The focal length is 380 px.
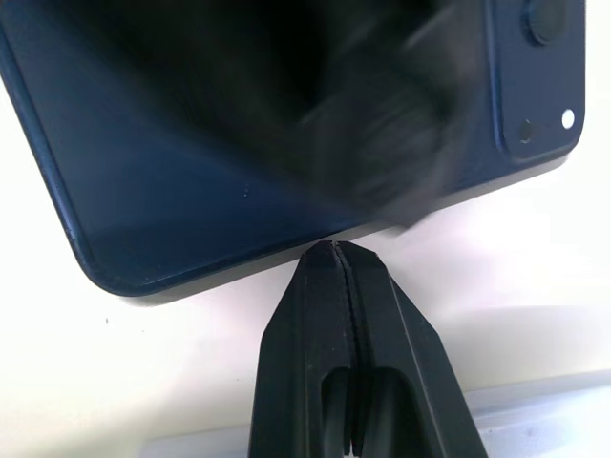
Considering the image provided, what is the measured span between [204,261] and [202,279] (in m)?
0.012

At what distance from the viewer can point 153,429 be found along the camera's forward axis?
95mm

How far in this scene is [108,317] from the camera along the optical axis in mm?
96

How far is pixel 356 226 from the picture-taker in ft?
0.308

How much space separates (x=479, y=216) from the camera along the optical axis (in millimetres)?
115

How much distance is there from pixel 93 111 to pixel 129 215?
0.022 metres

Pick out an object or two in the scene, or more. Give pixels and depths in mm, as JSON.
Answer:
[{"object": "phone", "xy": [212, 200], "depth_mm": 83}]

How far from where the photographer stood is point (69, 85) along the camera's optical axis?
2.89 inches

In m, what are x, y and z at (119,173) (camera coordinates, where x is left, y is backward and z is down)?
(0.038, -0.078, -0.012)

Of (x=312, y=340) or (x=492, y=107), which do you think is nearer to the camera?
(x=312, y=340)

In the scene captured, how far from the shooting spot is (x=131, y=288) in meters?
0.083

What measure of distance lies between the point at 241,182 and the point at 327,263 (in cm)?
2.6

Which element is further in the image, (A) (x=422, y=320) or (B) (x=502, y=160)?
(B) (x=502, y=160)

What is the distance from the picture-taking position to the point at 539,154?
0.366ft

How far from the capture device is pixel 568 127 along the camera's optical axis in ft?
0.378

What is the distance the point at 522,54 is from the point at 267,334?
0.341 feet

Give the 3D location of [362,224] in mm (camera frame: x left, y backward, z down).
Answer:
(-15, -94, -1)
